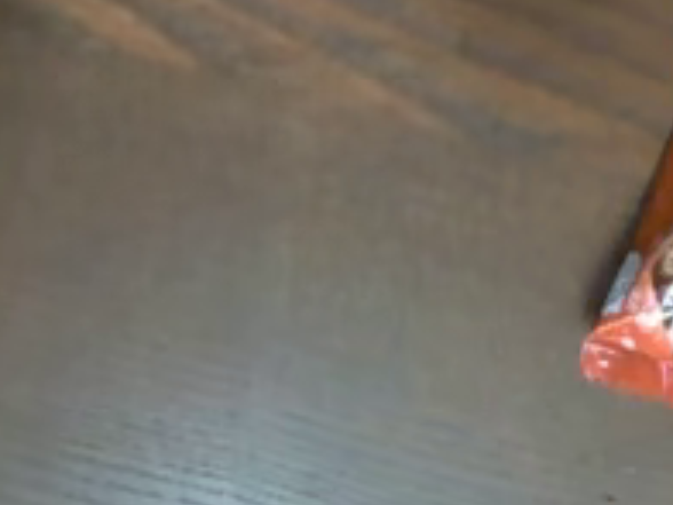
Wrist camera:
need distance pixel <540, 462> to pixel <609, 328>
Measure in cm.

4.9cm

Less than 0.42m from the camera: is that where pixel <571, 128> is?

yes

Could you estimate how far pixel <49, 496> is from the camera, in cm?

33.6cm

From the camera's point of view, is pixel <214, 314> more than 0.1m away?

yes

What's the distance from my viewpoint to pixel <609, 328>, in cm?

29.6cm

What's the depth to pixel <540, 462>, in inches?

12.6in

